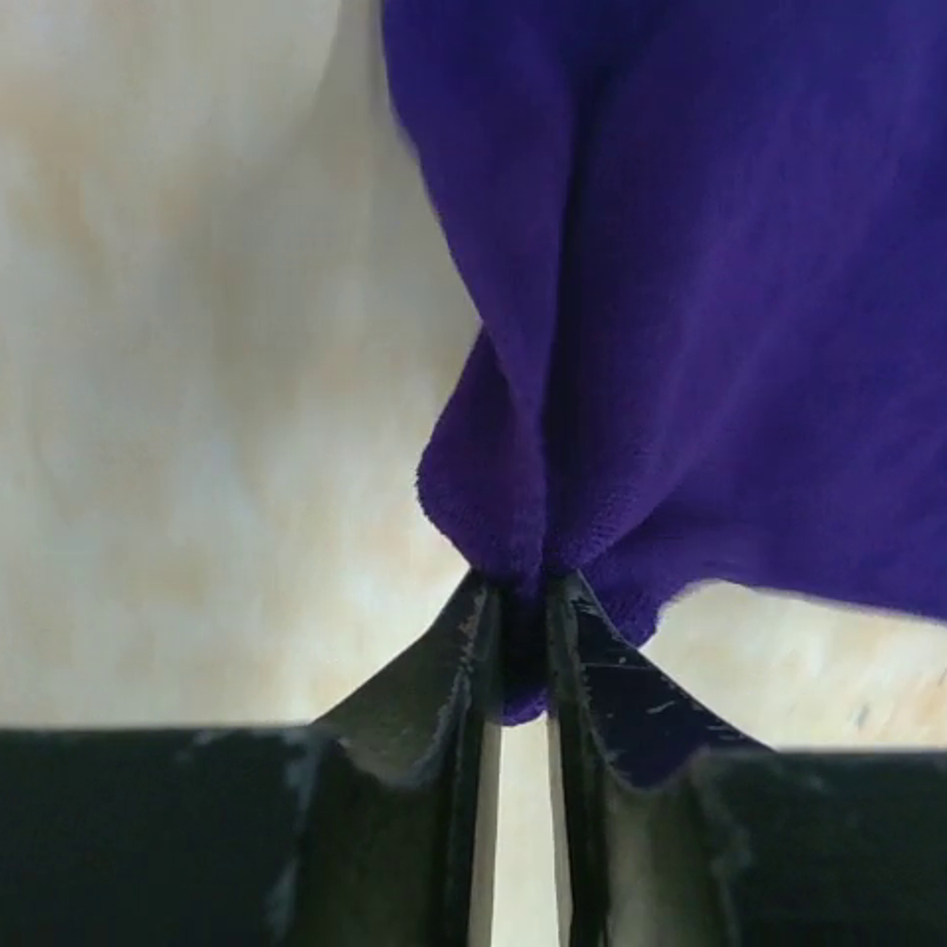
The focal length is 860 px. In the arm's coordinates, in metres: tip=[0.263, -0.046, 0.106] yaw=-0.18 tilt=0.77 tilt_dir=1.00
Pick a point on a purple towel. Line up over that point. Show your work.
Purple towel: pixel (902, 251)
Where the gripper would land: (402, 483)
Error right in the picture ≈ 0.169 m
Error up in the picture ≈ 0.069 m
Picture right, in the arm's axes = (cos(yaw), sin(yaw)) = (cos(-0.18), sin(-0.18)) = (0.984, -0.179)
Picture up, in the arm's axes = (-sin(yaw), cos(yaw)) = (0.179, 0.984)
Move = error right · picture right + error up · picture up = 0.169 · (0.984, -0.179) + 0.069 · (0.179, 0.984) = (0.179, 0.038) m
Target = tip + move = (0.263, -0.046) + (0.179, 0.038) = (0.442, -0.008) m
Distance to move = √(0.179² + 0.038²) = 0.183 m
Lined up before moving (within 0.02 m)? 0.183 ≥ 0.02, so no
